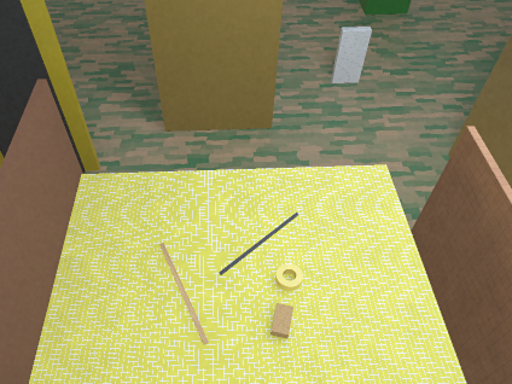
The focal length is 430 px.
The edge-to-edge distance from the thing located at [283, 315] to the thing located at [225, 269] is 14.4 cm.
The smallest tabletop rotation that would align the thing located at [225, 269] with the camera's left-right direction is 45 degrees.
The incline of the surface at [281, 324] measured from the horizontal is 0 degrees.
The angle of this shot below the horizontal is 48 degrees.
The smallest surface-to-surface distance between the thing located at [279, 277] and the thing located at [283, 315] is 4.8 cm.
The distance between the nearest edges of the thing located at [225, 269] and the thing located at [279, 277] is 8.3 cm.
